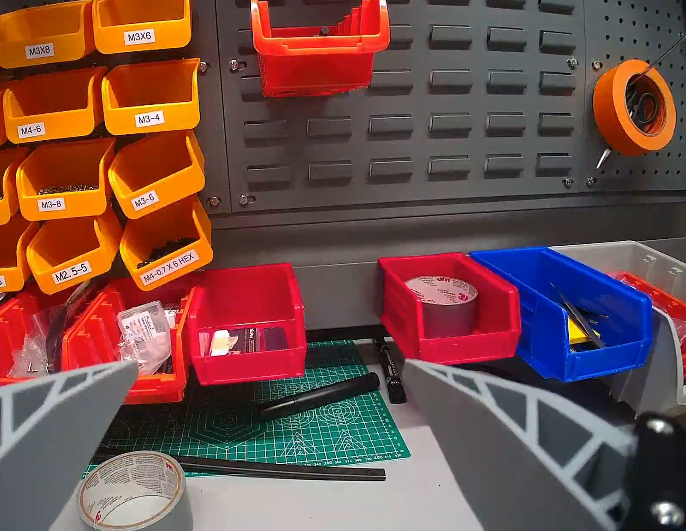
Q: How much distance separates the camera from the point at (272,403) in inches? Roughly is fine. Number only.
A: 18
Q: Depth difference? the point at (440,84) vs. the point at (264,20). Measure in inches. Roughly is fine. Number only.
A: 7
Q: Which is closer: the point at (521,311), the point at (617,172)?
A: point at (521,311)
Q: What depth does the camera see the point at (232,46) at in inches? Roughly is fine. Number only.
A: 17
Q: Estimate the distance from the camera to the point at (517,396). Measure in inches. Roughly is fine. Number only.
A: 3
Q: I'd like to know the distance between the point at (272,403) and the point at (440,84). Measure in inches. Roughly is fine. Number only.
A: 16
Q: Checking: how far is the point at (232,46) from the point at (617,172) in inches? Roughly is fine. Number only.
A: 21
